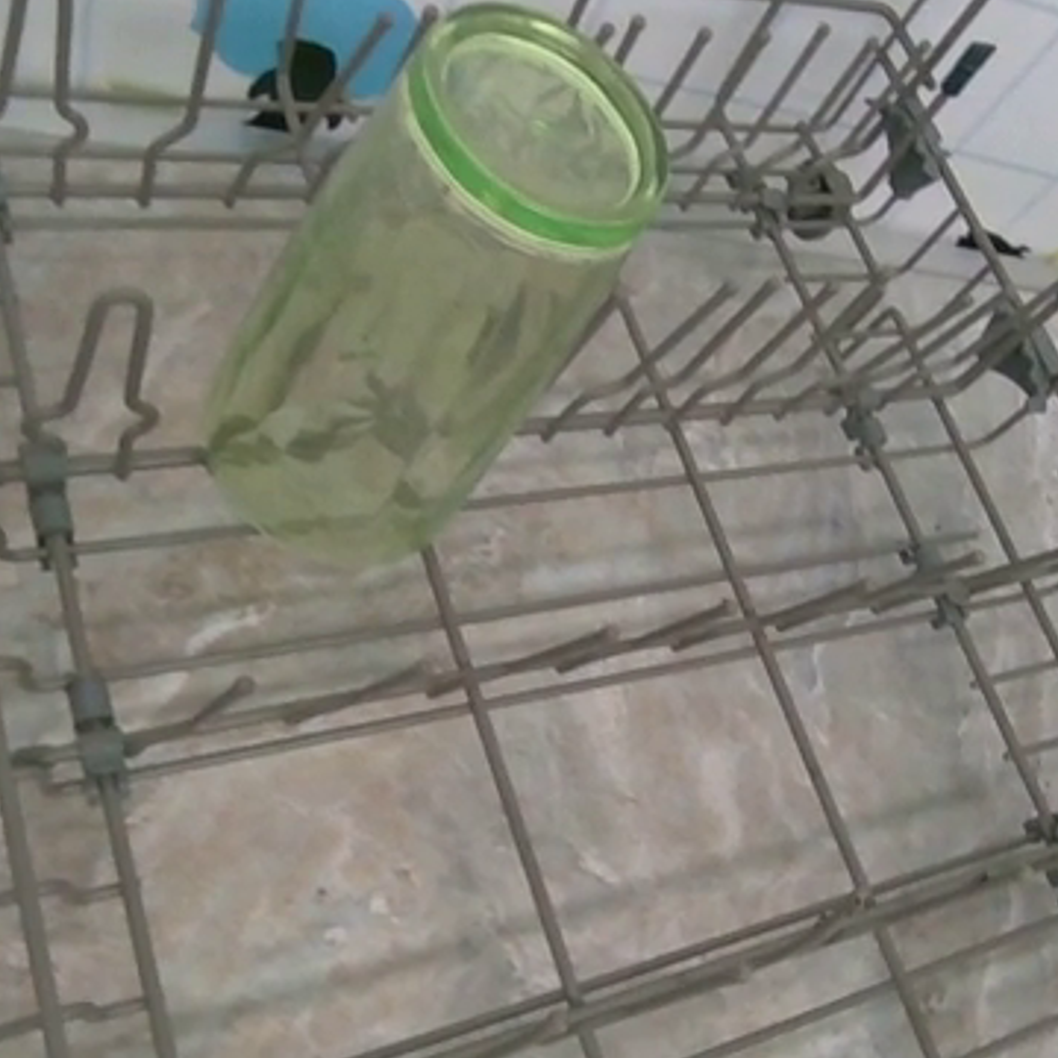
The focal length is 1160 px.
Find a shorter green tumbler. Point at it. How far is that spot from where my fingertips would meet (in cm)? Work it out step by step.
Where the fingertips would meet: pixel (532, 1036), depth ≈ 9.6 cm
Shorter green tumbler: pixel (445, 274), depth ≈ 25.1 cm
Ahead = object depth - fingertip depth = 25.1 - 9.6 = 15.5 cm
Right of the fingertips ≈ -1.7 cm
Down from the fingertips ≈ -11.3 cm
Distance = sqrt(ahead^2 + right^2 + down^2) = sqrt(15.5^2 + (-1.7)^2 + (-11.3)^2) = 19.3 cm
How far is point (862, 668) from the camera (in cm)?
45.3
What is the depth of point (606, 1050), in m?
0.351
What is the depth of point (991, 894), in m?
0.429
